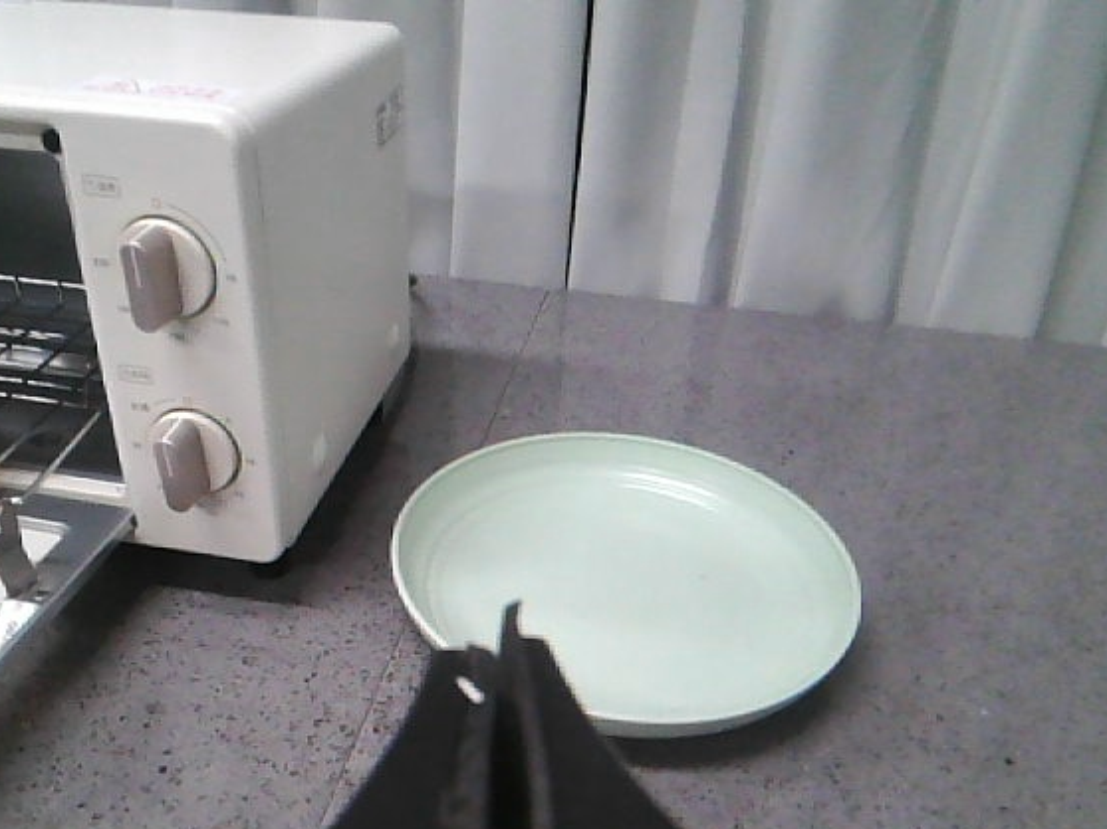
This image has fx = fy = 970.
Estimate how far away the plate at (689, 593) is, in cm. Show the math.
Actual size ≈ 19.2 cm
Edges: (432, 475), (825, 676)
Size in pixels = √((825 - 432)² + (676 - 475)²) = 441 px
Depth = focal length · actual size / size in pixels = 970 · 19.2 / 441 = 42.2 cm
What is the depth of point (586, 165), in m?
0.69
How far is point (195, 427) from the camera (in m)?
0.37
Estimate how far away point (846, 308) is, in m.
0.70
